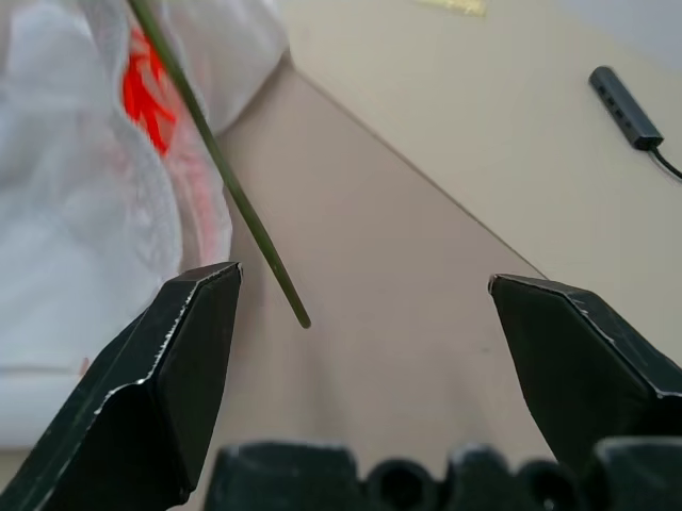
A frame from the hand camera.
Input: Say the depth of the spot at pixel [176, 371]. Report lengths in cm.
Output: 6.1cm.
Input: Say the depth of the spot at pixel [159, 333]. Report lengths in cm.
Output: 6.2cm.
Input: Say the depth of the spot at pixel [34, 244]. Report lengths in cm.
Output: 23.5cm.
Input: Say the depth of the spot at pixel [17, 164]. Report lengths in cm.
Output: 24.5cm.
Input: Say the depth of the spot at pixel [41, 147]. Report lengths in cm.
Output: 24.4cm.
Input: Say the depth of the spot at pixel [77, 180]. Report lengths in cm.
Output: 23.9cm.
